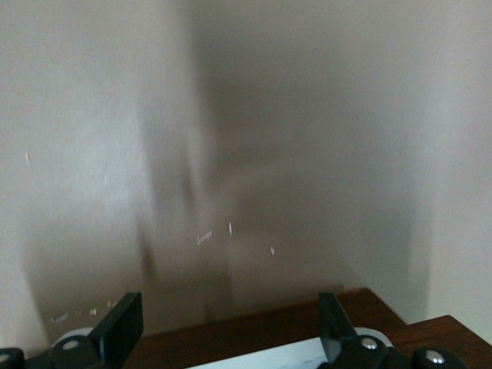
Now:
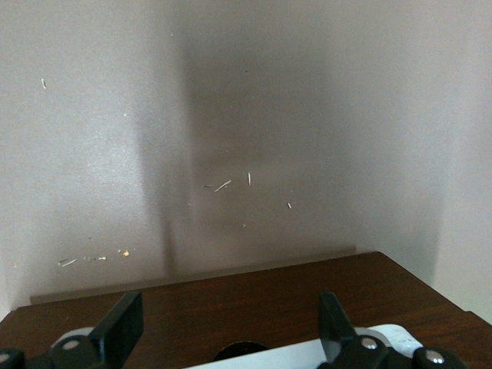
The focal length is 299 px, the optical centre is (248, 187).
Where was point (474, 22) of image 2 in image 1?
[449, 60]
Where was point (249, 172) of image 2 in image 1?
[230, 221]
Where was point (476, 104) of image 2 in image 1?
[458, 138]
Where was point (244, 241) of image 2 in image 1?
[229, 286]
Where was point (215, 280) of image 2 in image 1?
[203, 326]
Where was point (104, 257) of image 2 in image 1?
[94, 311]
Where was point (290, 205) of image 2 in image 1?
[273, 250]
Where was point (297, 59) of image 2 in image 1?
[270, 111]
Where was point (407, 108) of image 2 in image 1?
[386, 148]
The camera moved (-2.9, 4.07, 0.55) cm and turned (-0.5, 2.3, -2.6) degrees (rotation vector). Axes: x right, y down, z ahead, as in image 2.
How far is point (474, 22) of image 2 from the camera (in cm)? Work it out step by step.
In image 1: (449, 60)
Lens distortion: small
Without the rotation = (449, 60) rotated by (0.5, -2.3, 2.6) degrees = (438, 69)
Shift in y = 69 - 22 = 47 px
Pixels from centre = 69 - 187 = -118 px
Depth = (focal length × move down - pixels from centre × move ahead) / shift = (299 × 4.07 - (-118) × 0.55) / 47 = (1216.93 - (-64.9)) / 47 = 1281.83 / 47 = 27.3 cm
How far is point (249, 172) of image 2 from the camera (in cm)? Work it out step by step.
In image 1: (230, 221)
Lens distortion: small
Without the rotation = (230, 221) rotated by (0.5, -2.3, 2.6) degrees = (216, 217)
Shift in y = 217 - 172 = 45 px
Pixels from centre = 217 - 187 = 30 px
Depth = (focal length × move down - pixels from centre × move ahead) / shift = (299 × 4.07 - 30 × 0.55) / 45 = (1216.93 - 16.5) / 45 = 1200.43 / 45 = 26.7 cm
